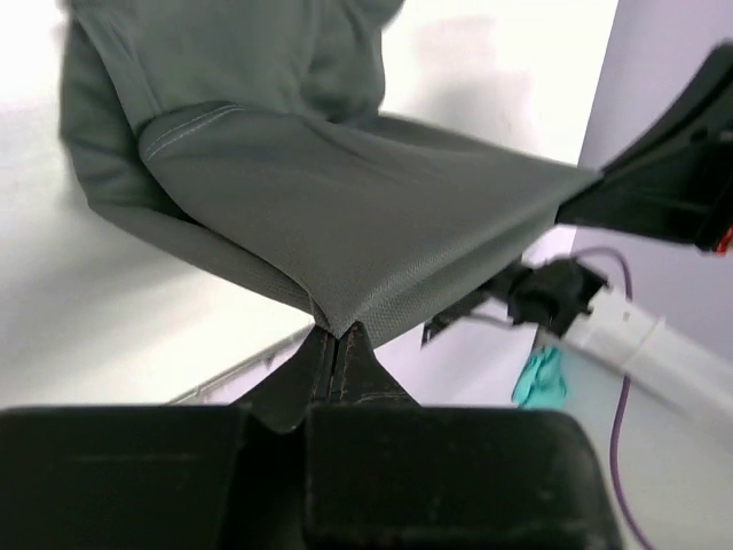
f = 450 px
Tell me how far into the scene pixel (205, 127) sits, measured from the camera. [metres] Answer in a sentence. Measured from the camera, pixel (205, 127) is 0.264 m away.
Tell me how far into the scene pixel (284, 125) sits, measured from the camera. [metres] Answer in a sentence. Measured from the camera, pixel (284, 125) is 0.272 m away.
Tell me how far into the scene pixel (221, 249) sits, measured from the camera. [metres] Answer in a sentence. Measured from the camera, pixel (221, 249) is 0.194 m away.
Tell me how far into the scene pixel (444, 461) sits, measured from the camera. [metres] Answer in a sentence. Measured from the camera, pixel (444, 461) is 0.032 m away.
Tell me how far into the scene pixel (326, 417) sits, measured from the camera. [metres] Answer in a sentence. Measured from the camera, pixel (326, 417) is 0.037 m away.
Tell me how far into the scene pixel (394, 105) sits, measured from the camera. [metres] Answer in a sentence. Measured from the camera, pixel (394, 105) is 0.388 m away.
